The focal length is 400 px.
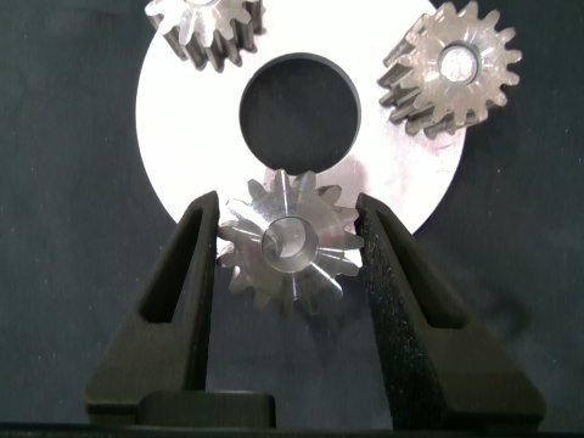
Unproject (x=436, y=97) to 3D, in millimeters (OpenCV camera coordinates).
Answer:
(48, -41, 137)

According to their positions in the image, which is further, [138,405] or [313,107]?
[313,107]

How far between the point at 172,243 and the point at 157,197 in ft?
0.274

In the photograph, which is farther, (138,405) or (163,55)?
(163,55)

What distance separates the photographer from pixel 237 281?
11.3 cm

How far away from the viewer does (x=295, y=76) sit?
17.1 centimetres

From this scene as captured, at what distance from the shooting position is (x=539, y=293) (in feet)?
0.622

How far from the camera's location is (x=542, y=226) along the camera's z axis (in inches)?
7.36

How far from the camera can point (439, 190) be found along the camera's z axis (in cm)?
17.2

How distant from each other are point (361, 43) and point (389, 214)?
8.6 centimetres

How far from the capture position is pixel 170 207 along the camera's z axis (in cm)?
16.5

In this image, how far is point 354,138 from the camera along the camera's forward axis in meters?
0.173

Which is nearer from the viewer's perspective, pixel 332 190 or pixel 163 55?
pixel 332 190

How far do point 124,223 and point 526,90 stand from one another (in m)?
0.186

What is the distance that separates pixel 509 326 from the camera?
19.0 centimetres

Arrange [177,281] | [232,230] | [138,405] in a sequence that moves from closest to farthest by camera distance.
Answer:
[138,405] → [177,281] → [232,230]

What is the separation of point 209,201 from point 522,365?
0.168 meters

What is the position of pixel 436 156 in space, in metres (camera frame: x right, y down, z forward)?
(0.059, -0.026, 0.170)

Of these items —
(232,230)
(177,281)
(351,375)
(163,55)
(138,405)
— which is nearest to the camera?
(138,405)

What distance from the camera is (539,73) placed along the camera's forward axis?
181 mm

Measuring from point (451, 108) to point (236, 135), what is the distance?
8.1 centimetres

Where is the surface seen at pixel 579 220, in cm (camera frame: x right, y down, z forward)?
(12.7, 0.1, 18.8)
